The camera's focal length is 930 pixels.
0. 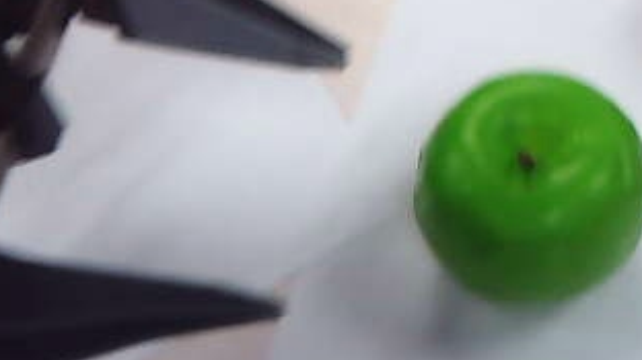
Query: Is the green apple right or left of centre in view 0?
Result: right
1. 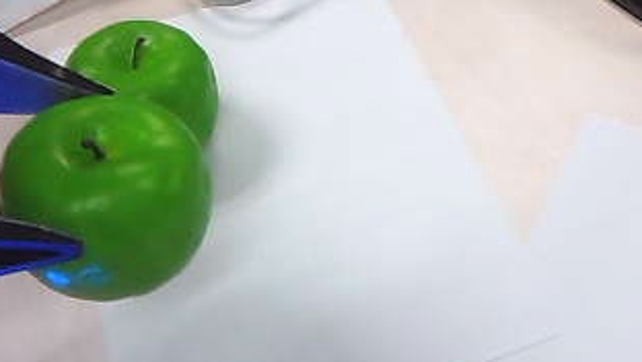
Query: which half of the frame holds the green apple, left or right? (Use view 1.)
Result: left
